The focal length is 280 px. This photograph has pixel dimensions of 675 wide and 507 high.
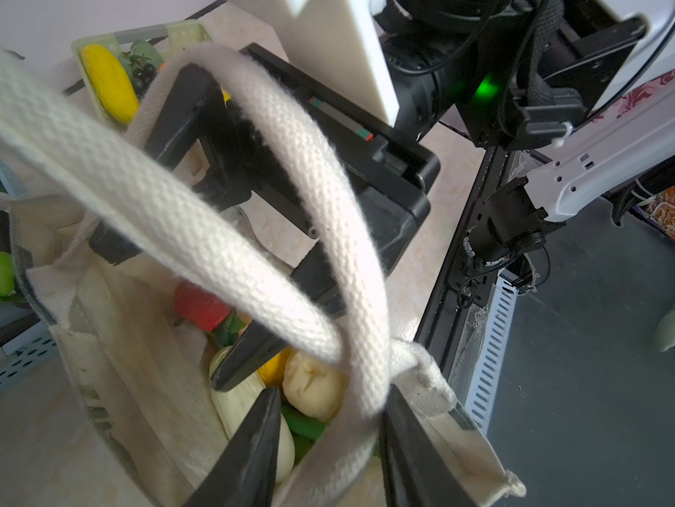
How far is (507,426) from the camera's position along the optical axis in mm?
410

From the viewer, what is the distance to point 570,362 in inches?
18.34

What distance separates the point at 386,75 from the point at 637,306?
2.290 feet

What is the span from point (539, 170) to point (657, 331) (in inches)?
16.14

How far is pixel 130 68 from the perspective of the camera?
0.438 m

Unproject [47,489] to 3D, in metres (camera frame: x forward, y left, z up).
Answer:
(0.289, 0.298, -0.226)

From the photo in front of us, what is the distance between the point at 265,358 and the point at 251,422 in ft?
0.071

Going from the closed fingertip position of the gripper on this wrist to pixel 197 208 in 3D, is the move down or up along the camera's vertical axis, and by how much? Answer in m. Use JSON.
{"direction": "up", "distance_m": 0.056}

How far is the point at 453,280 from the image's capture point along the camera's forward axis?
0.474 m

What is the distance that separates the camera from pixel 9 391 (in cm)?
30.9

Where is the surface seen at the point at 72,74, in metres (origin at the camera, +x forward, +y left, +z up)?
(0.495, 0.498, 0.313)

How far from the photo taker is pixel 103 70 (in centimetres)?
39.3

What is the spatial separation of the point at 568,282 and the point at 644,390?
176 millimetres

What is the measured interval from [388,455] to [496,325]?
469 mm

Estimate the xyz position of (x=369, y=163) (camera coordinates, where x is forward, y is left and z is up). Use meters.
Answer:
(0.096, -0.011, 0.029)

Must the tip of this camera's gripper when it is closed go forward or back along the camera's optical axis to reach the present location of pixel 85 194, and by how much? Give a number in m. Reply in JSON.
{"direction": "back", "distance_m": 0.039}

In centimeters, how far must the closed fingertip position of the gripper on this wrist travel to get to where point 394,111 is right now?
10.1

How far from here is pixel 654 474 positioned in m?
0.425

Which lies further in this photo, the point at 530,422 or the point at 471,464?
the point at 530,422

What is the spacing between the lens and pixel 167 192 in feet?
0.195

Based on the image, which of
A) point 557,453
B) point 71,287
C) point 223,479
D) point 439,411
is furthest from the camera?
point 557,453

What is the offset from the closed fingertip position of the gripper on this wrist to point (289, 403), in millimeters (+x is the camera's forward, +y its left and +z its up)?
(196, 45, -95)

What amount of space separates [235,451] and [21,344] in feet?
1.111

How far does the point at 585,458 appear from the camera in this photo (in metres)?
0.415

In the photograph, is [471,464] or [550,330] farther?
[550,330]

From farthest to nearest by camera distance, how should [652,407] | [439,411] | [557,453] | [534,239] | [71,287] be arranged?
[652,407], [557,453], [534,239], [439,411], [71,287]

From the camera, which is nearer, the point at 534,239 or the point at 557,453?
the point at 534,239
